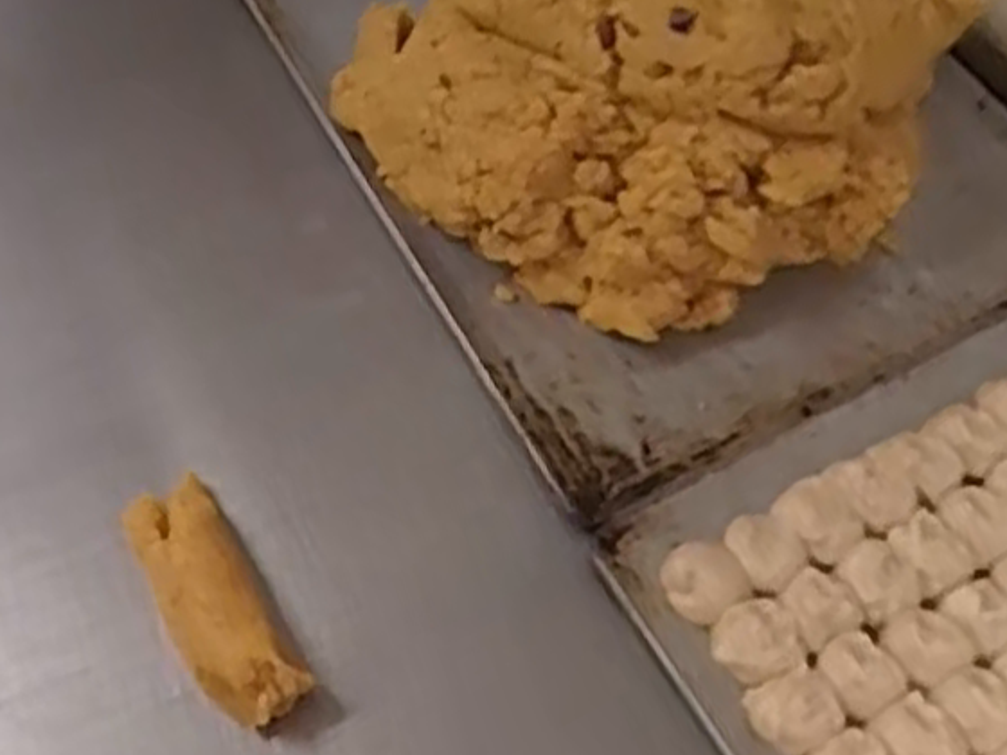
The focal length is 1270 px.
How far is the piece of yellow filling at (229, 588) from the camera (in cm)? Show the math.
Edges: (144, 494), (270, 727)
Physical span ≈ 10.6 cm
Span in pixels = √((270 − 144)² + (727 − 494)²) = 265 px
Distance = focal length × physical span ÷ span in pixels = 1270 × 10.6 ÷ 265 = 50.8 cm
